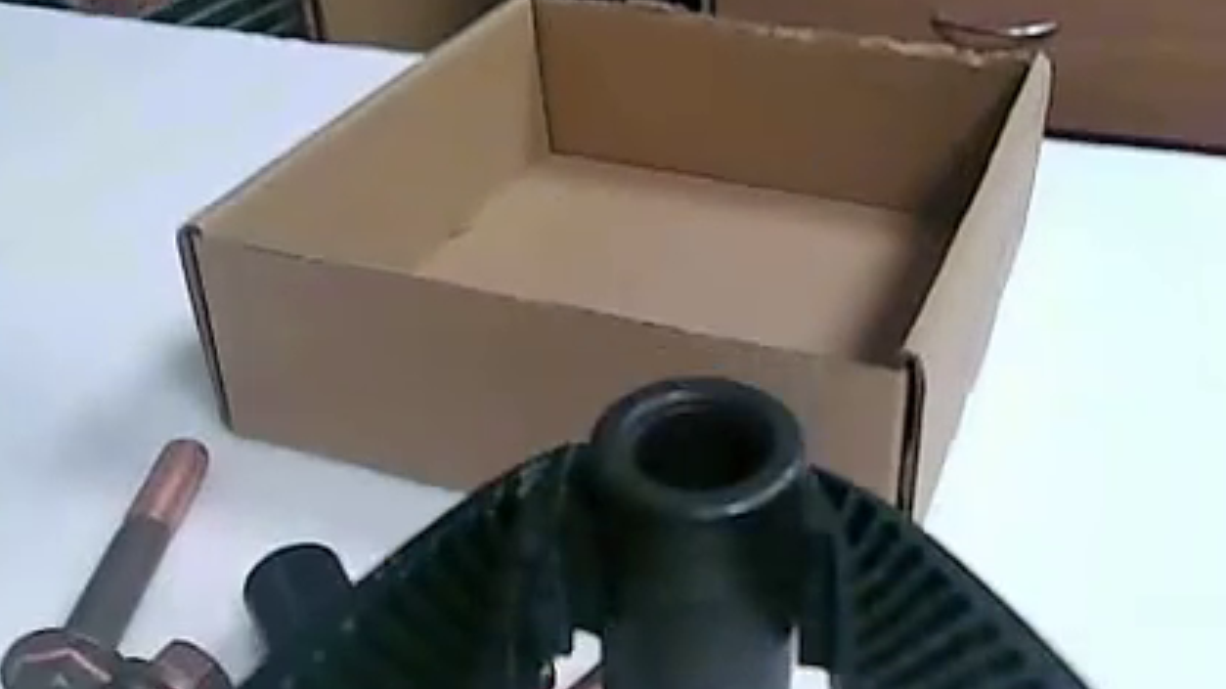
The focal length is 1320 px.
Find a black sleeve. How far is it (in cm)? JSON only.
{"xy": [699, 623], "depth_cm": 12.1}
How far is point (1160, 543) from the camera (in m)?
0.272
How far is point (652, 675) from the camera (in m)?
0.126
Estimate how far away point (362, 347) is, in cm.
26.6
